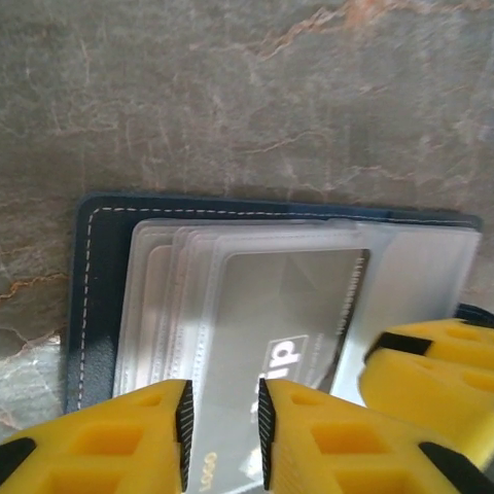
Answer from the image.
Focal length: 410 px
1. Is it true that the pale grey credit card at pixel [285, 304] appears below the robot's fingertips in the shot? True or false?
false
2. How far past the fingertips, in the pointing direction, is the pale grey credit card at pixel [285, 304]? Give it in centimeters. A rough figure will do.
3 cm
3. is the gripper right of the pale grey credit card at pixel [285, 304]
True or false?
false
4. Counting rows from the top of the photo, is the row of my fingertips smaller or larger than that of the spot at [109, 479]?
smaller
